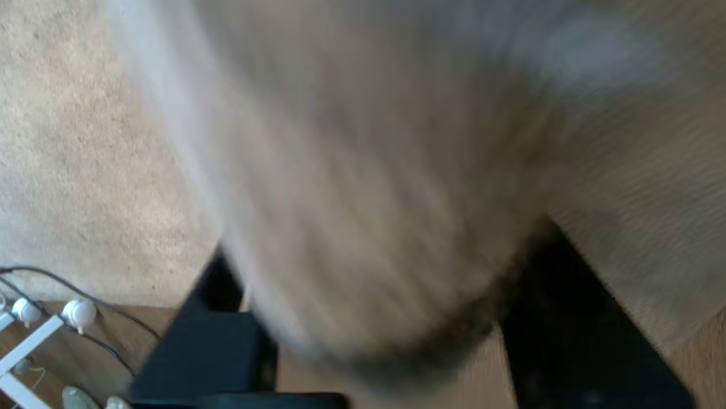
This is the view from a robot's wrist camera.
[INFO] depth order the point at (x=95, y=2) vs the point at (x=160, y=218) - farther: The point at (x=160, y=218)
[INFO] depth at the point at (x=99, y=265): 67.6 centimetres
[INFO] which farther the point at (x=42, y=222) vs the point at (x=72, y=359): The point at (x=72, y=359)
[INFO] the point at (x=68, y=185) depth: 56.6 centimetres
[INFO] viewer distance to the point at (x=51, y=275): 78.2 centimetres
